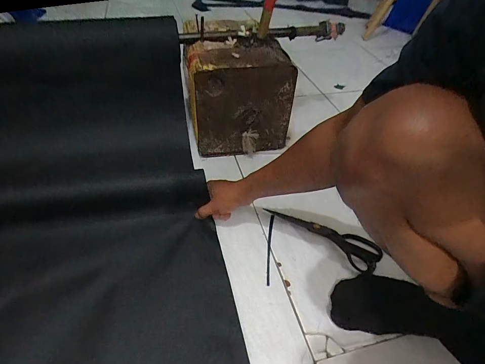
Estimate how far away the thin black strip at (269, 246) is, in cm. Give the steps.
Edges: (271, 214), (267, 286)
True span ≈ 14.4 cm
Apparent span = √((271 − 267)² + (286 − 214)²) = 72 px
Focal length ≈ 310 px
Distance from the camera = focal length × true span / apparent span = 310 × 14.4 / 72 = 62.0 cm
